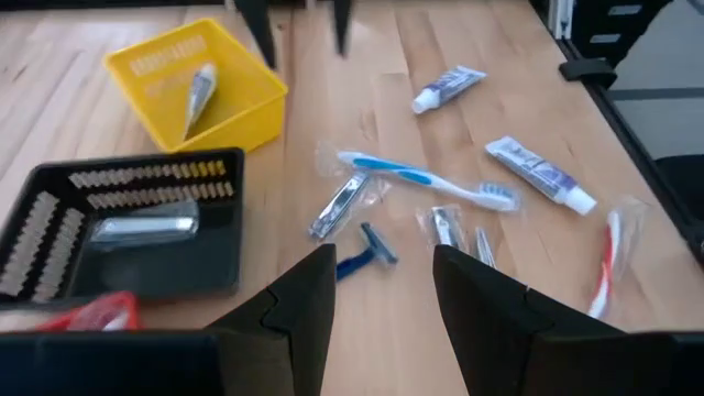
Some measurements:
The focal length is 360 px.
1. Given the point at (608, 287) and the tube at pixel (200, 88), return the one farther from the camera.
The tube at pixel (200, 88).
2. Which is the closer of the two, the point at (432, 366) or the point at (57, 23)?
The point at (432, 366).
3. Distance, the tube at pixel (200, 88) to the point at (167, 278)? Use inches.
7.4 inches.
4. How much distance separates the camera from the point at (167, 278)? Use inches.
10.4 inches.
